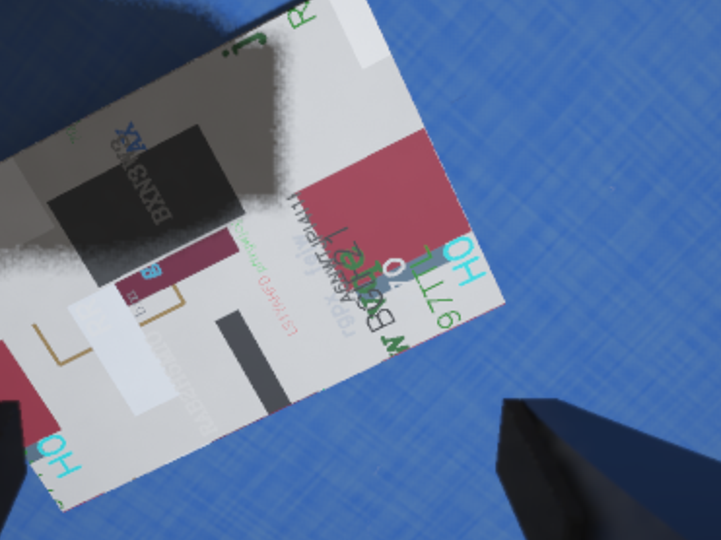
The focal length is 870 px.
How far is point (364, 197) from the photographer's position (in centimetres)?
35.0

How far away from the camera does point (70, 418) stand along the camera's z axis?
1.200 feet

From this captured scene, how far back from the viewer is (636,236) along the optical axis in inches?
15.29

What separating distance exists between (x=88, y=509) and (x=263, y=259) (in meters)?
0.154

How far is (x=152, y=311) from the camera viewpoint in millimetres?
355

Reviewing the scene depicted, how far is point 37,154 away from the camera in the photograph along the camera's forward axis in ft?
1.081

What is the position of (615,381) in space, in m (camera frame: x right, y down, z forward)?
(0.115, 0.051, 0.410)

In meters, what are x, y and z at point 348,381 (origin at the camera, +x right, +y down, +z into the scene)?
(-0.006, 0.050, 0.395)

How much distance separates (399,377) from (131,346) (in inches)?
4.76

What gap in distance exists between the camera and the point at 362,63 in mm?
333

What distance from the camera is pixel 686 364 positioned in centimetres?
41.1

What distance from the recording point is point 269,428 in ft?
1.306

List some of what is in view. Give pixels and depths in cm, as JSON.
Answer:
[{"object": "book", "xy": [201, 249], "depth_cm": 34.9}]

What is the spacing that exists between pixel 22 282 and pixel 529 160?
8.52 inches

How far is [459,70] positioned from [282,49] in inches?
2.96
